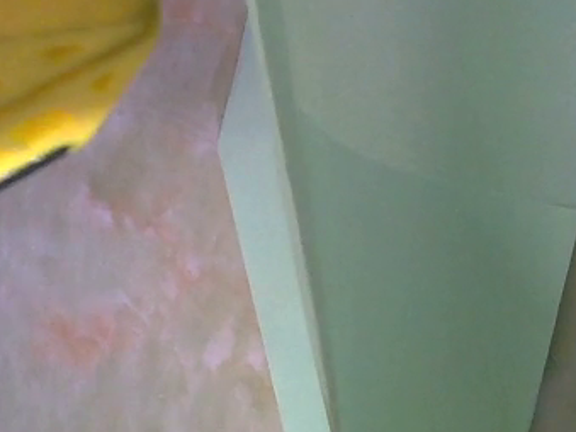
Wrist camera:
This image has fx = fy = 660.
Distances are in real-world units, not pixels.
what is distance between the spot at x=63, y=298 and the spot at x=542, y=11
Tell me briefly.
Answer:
I'd say 19.2 cm.
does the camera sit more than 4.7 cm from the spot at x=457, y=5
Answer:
Yes.
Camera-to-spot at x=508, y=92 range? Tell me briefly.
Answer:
9.8 cm.
